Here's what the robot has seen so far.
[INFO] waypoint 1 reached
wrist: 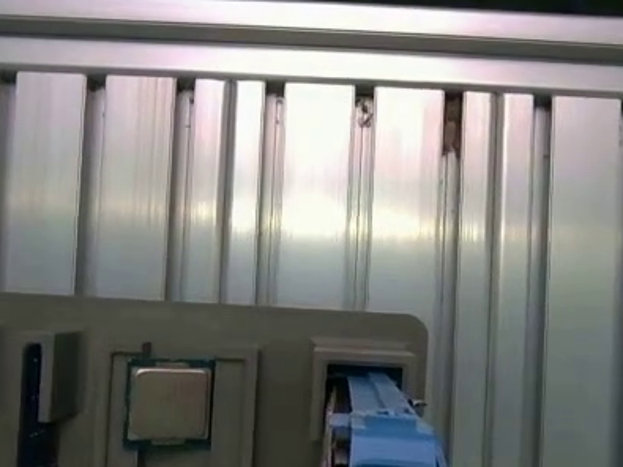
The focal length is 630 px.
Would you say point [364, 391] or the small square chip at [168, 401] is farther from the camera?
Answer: the small square chip at [168, 401]
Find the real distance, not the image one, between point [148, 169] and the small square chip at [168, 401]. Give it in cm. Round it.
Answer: around 10 cm
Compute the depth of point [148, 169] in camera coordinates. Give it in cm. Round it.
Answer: around 29 cm
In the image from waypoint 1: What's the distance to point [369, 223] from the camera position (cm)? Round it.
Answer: around 28 cm
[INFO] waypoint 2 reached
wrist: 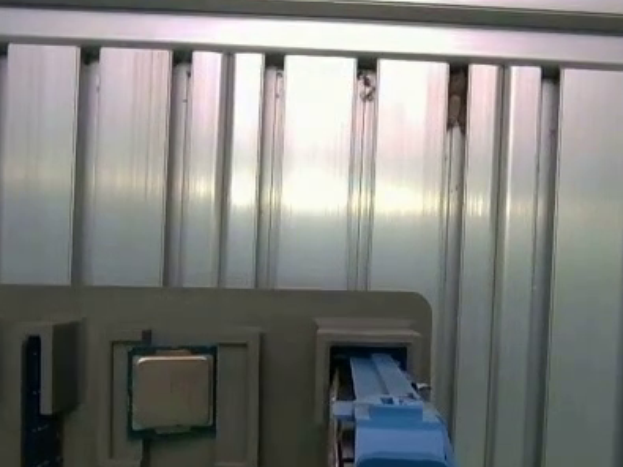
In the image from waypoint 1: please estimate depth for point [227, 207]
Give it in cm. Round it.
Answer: around 28 cm
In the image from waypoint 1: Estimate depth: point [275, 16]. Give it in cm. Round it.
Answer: around 29 cm
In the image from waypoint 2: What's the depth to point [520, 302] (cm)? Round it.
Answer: around 27 cm
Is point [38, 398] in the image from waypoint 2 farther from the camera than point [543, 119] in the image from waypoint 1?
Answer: nope
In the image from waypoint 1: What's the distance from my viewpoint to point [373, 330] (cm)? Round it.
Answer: around 26 cm
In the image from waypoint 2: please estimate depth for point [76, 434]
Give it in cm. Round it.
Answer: around 26 cm
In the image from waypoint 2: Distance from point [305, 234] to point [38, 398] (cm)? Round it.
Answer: around 13 cm
